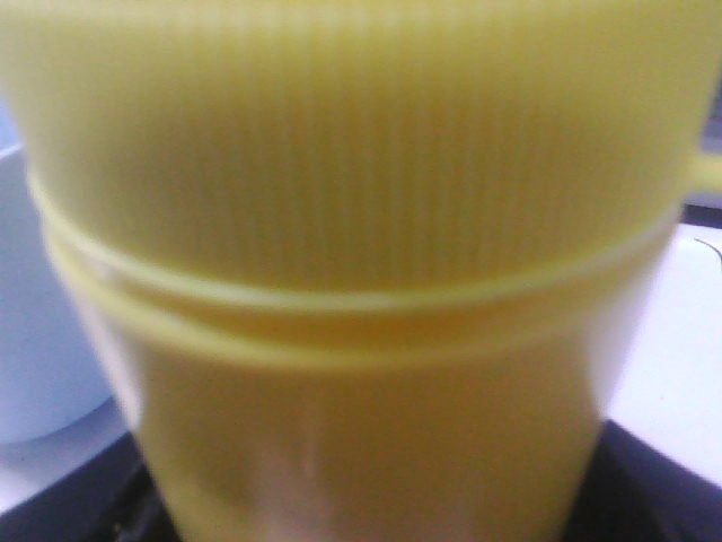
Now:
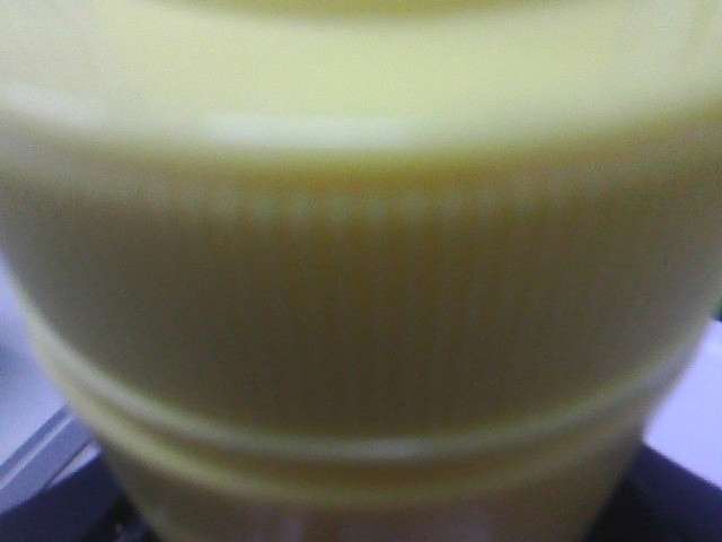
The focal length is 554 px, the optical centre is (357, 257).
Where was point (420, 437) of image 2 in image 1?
moved
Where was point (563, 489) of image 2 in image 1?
on the gripper
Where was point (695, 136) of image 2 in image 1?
out of view
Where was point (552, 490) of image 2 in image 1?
on the gripper
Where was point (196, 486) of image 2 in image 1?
on the gripper
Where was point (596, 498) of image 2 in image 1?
on the gripper
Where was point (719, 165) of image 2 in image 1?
out of view
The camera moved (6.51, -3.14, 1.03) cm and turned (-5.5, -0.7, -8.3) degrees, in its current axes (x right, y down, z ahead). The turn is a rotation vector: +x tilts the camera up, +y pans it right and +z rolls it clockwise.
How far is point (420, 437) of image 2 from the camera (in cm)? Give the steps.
In image 1: it moved, so can't triangulate
Depth ≈ 8.2 cm
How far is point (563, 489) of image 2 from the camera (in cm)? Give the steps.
In image 1: it moves with the camera, so can't triangulate
Depth ≈ 7.0 cm
